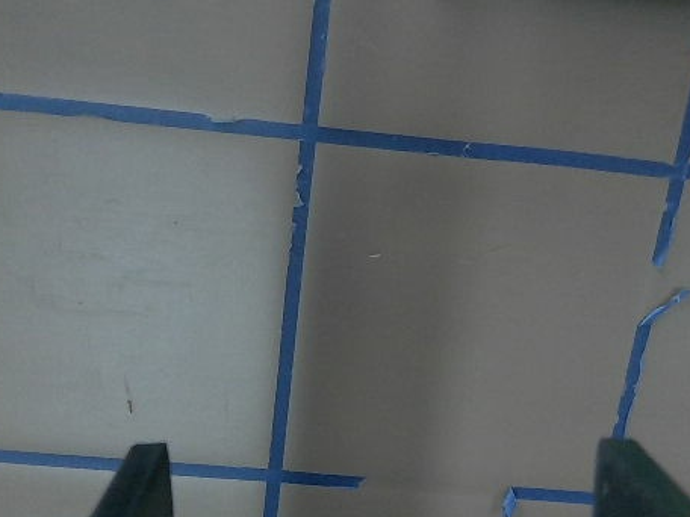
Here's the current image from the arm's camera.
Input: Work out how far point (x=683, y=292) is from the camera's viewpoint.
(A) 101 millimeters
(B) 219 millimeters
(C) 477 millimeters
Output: C
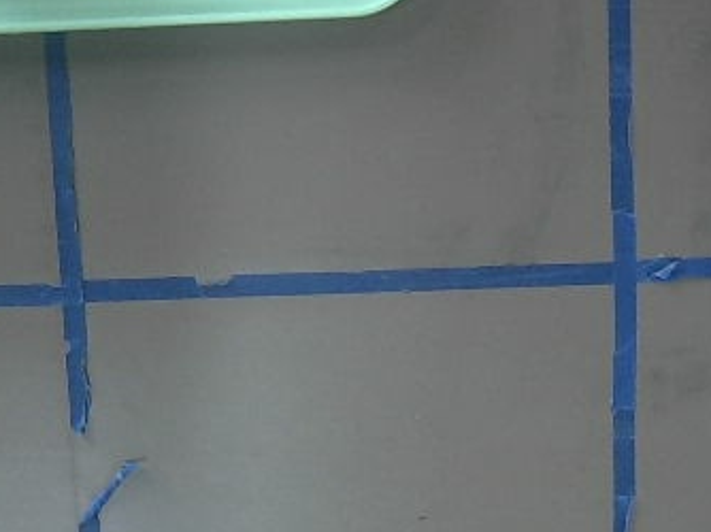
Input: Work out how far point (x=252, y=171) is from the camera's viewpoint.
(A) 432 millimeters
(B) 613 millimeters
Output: A
